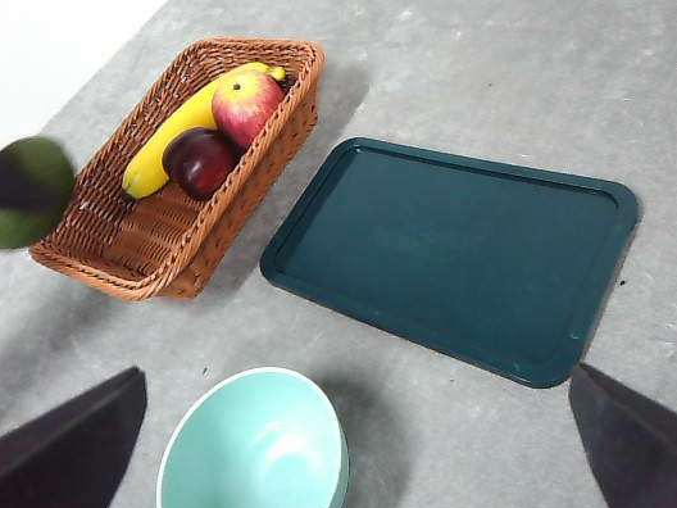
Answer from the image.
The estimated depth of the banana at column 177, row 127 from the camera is 0.573 m.
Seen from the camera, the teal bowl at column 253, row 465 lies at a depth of 0.395 m.
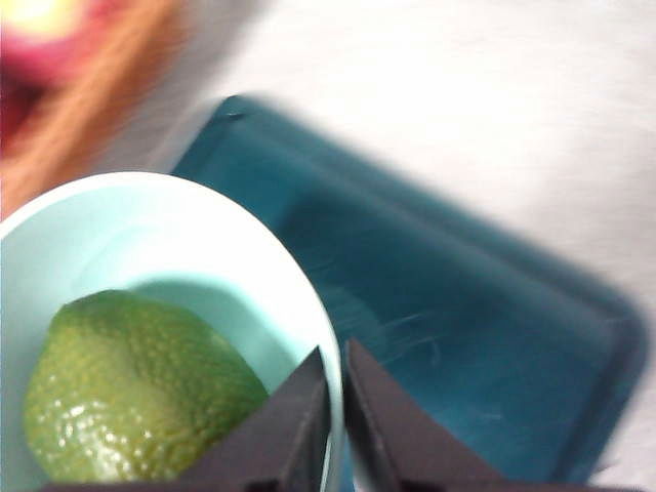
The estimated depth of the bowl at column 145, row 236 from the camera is 0.125 m.
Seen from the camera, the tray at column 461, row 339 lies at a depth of 0.229 m.
